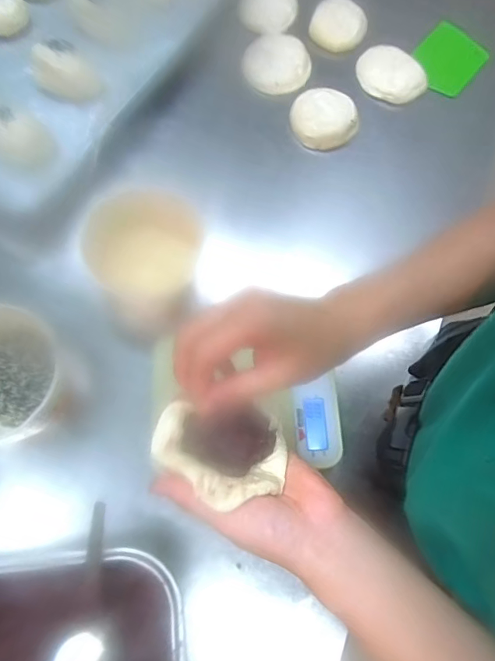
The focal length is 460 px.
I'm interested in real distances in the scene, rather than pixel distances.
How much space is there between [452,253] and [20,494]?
0.47 meters

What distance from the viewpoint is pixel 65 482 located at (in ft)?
1.66

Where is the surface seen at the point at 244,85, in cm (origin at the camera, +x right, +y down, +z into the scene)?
(-0.4, -33.6, 63.7)

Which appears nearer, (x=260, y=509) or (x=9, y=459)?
(x=260, y=509)

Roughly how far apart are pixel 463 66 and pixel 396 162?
18.5cm

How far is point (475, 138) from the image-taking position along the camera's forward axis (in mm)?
653

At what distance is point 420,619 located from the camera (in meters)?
0.29

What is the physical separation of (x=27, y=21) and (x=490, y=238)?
68.6cm

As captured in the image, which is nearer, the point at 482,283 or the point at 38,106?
the point at 482,283

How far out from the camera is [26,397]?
47.6 cm

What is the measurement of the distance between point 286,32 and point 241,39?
2.65 inches

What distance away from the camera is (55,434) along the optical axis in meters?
0.51

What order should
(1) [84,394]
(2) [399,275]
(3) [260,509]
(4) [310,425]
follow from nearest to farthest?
1. (3) [260,509]
2. (2) [399,275]
3. (4) [310,425]
4. (1) [84,394]

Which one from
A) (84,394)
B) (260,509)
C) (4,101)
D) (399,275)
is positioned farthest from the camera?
(4,101)

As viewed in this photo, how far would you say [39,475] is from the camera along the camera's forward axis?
1.621ft

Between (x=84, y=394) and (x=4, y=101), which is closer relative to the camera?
(x=84, y=394)

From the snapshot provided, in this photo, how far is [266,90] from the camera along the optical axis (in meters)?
0.64

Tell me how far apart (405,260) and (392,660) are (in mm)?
263

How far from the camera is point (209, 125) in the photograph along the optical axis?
0.62m

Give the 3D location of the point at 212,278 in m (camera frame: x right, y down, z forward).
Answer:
(-0.046, -0.069, 0.619)

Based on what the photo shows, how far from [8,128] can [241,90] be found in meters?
0.30

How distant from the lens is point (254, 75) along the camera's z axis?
2.104 ft

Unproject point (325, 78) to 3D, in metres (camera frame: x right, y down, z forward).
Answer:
(0.110, -0.356, 0.656)
